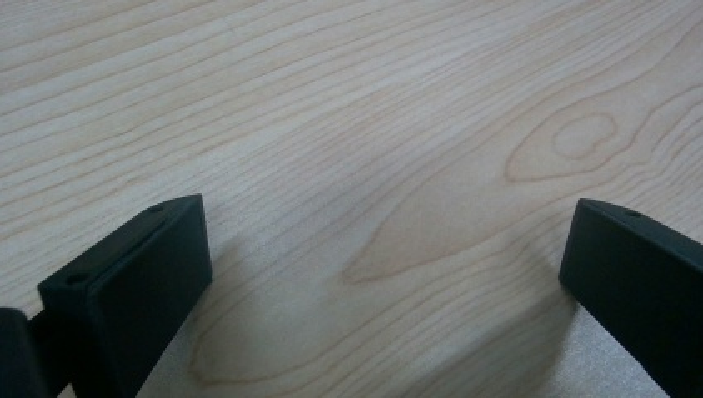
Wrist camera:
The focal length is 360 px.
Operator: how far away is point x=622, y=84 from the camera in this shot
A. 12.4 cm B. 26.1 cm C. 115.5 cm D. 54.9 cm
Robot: A. 12.4 cm
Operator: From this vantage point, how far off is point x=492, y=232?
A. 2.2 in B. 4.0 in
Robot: B. 4.0 in
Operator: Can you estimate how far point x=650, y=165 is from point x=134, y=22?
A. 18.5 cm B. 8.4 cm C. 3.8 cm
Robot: A. 18.5 cm
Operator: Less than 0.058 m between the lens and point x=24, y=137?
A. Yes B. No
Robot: B. No
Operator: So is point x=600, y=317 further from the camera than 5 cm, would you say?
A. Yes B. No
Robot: A. Yes
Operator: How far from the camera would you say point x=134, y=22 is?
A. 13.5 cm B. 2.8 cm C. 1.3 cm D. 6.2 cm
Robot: A. 13.5 cm
